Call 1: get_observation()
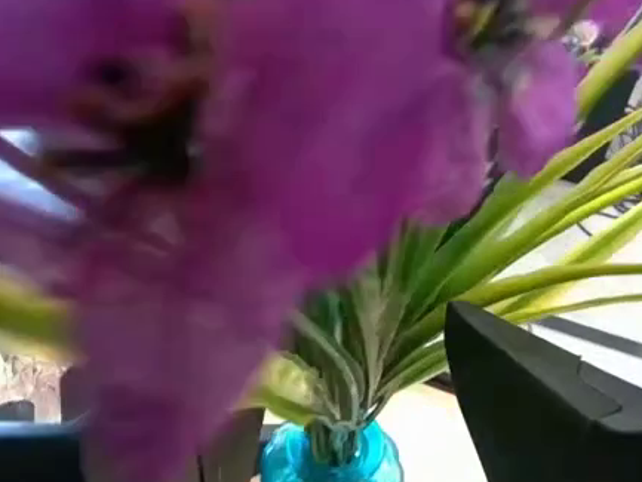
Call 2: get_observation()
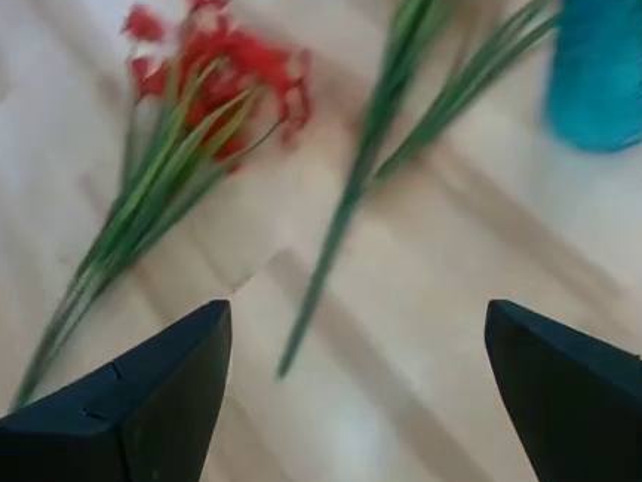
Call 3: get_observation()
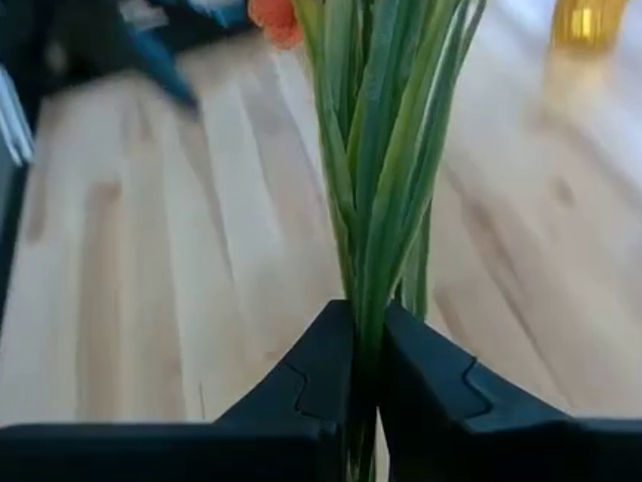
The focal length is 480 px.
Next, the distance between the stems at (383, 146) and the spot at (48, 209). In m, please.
Just about 0.443 m.

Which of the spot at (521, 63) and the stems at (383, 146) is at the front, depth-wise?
Pretty sure it's the stems at (383, 146).

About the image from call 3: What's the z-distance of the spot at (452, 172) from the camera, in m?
Around 0.393 m.

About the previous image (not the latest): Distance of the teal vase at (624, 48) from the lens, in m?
That's 0.176 m.

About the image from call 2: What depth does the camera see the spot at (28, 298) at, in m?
About 0.317 m.

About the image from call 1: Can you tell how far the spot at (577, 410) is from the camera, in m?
I'd estimate 0.061 m.

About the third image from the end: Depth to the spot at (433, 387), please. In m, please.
Looks like 0.344 m.

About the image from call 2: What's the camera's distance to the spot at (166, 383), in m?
Close to 0.070 m.

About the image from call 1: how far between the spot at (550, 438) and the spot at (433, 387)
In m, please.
My estimate is 0.292 m.

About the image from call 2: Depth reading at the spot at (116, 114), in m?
About 0.346 m from the camera.

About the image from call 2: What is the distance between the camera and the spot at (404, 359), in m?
0.227 m from the camera.

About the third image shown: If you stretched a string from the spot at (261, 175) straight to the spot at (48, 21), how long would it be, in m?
Around 0.216 m, point to point.

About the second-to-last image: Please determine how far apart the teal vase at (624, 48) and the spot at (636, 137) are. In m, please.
Roughly 0.059 m.

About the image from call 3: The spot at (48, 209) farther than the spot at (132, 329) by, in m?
About 0.099 m.

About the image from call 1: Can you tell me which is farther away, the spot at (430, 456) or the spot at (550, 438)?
The spot at (430, 456), by depth.

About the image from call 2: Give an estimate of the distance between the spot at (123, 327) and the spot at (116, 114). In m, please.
Somewhere around 0.157 m.

